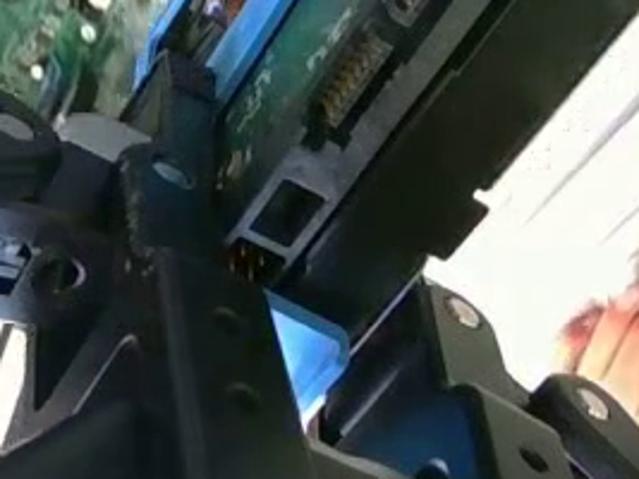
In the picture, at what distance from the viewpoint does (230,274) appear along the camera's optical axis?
10.2 centimetres

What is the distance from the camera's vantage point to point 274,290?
5.14 inches

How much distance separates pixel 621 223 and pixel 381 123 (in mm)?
412

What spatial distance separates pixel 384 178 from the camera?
0.403 ft

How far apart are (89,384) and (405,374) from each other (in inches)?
1.62

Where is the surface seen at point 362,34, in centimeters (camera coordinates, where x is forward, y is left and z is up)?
(11.8, -0.5, 2.5)

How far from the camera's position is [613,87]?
46.1 centimetres

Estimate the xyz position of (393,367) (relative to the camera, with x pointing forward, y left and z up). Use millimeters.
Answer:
(126, -9, -17)

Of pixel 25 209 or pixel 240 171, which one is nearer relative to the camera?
pixel 25 209

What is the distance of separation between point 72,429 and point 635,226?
46.3 centimetres

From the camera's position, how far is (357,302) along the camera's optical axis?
5.23 inches

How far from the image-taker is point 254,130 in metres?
0.135

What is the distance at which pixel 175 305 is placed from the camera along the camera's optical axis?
0.092 m

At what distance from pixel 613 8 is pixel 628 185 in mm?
398

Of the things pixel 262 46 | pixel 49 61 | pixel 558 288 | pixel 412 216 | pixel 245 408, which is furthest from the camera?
pixel 558 288

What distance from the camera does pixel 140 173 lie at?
0.118m

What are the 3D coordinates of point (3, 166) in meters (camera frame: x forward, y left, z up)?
(0.102, 0.035, 0.008)

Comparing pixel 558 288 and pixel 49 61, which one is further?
pixel 558 288

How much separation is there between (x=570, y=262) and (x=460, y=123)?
0.416 m

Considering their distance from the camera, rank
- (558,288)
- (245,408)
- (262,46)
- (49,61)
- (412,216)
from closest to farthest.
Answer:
(245,408) → (412,216) → (262,46) → (49,61) → (558,288)

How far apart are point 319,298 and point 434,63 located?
0.119 ft

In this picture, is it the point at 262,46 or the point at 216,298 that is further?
the point at 262,46

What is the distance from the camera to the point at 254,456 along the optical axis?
7.9 centimetres
